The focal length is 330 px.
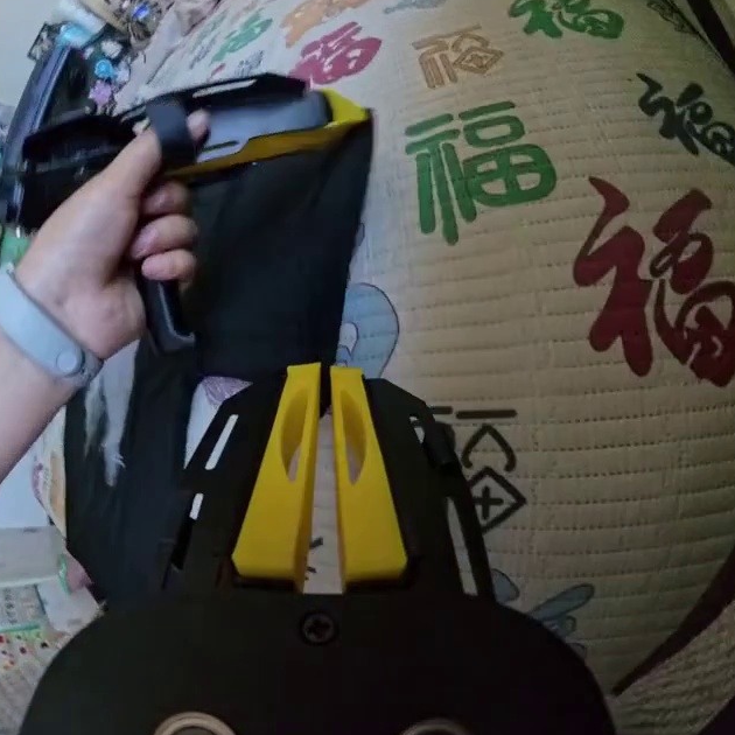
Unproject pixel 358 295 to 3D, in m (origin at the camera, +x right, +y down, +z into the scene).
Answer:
(-0.005, -0.048, 0.216)

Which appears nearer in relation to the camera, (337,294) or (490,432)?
(490,432)

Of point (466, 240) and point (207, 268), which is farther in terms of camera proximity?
point (207, 268)

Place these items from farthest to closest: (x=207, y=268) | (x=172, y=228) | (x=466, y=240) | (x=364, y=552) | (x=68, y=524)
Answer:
(x=68, y=524) > (x=207, y=268) > (x=466, y=240) > (x=172, y=228) > (x=364, y=552)

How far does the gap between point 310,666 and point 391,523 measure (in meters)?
0.04

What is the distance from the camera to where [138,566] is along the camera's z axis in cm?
30.3

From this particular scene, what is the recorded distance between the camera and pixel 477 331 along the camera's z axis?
0.18 m

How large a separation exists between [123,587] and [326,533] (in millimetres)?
402

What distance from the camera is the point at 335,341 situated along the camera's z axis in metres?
0.22

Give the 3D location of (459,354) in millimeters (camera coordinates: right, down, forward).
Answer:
(52, -8, 185)

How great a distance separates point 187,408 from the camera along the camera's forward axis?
0.897 ft

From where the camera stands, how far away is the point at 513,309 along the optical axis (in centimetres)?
17.6

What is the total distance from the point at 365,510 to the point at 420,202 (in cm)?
20.0

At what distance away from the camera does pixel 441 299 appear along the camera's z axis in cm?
19.3

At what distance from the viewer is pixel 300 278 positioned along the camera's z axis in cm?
23.3

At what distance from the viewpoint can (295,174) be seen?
25.1cm

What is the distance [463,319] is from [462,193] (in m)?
0.09

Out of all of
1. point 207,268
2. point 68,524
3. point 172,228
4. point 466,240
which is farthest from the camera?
point 68,524

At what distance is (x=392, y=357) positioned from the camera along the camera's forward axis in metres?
0.20

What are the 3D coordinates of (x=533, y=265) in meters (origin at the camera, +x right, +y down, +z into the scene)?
(0.096, -0.058, 0.173)

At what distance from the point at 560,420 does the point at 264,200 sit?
281mm

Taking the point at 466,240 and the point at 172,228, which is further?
the point at 466,240

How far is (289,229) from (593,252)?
0.697 ft
